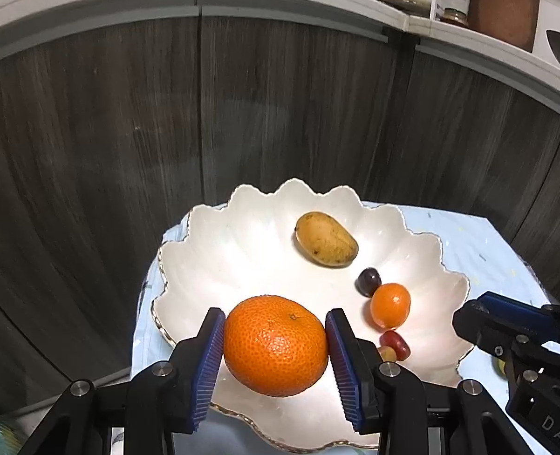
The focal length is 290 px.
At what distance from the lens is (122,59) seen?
0.249 meters

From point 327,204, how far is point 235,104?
0.195 meters

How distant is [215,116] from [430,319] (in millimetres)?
364

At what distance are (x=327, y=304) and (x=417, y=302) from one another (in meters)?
0.098

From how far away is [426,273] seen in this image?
277 millimetres

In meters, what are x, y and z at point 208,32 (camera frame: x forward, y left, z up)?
(0.292, 0.087, 0.246)

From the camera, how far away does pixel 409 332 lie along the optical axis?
0.248 metres

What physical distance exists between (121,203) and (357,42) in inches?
18.89

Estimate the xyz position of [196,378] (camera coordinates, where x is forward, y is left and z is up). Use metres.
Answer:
(0.069, 0.023, -0.042)

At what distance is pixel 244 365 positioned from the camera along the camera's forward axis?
3.60 inches

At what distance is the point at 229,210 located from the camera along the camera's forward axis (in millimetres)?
300

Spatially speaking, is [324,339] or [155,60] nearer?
[324,339]

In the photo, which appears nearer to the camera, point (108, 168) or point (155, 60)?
point (155, 60)

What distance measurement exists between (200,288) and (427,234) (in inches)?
9.62

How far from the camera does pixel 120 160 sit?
1.050 feet

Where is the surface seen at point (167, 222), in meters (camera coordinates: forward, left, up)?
(0.418, 0.173, 0.009)

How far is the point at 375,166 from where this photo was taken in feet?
2.229

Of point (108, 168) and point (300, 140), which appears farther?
point (300, 140)

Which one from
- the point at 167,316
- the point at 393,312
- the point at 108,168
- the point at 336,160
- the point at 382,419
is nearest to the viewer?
the point at 382,419

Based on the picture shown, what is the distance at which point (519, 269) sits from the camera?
341 millimetres

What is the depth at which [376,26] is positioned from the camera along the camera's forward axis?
43.4cm

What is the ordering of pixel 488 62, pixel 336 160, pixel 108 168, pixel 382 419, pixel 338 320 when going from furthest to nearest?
pixel 336 160
pixel 488 62
pixel 108 168
pixel 338 320
pixel 382 419

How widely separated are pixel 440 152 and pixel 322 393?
0.527 metres
